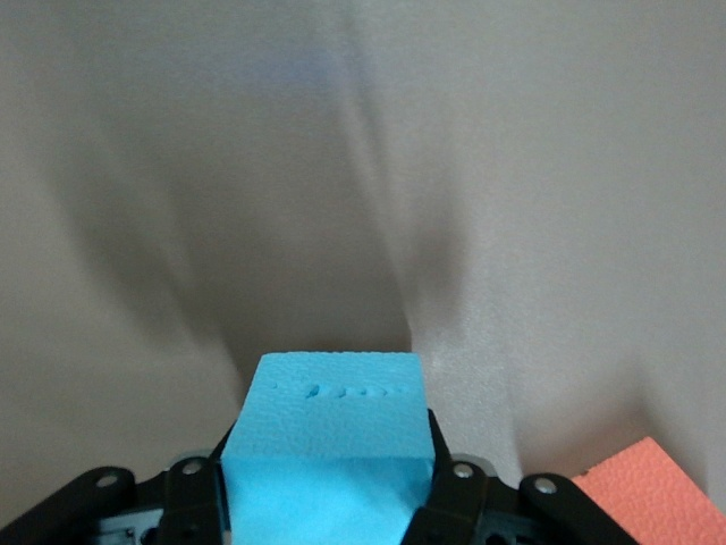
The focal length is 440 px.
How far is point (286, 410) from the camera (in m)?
0.128
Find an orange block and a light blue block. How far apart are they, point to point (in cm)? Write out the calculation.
Orange block: pixel (639, 485), depth: about 17.3 cm
Light blue block: pixel (329, 453), depth: about 11.2 cm
Offset across the image: about 12.4 cm
Depth offset = 17.3 - 11.2 = 6.1 cm
Distance = sqrt(offset across the image^2 + depth offset^2) = sqrt(12.4^2 + 6.1^2) = 13.8 cm
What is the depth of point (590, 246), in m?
0.162
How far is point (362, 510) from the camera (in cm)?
11.5
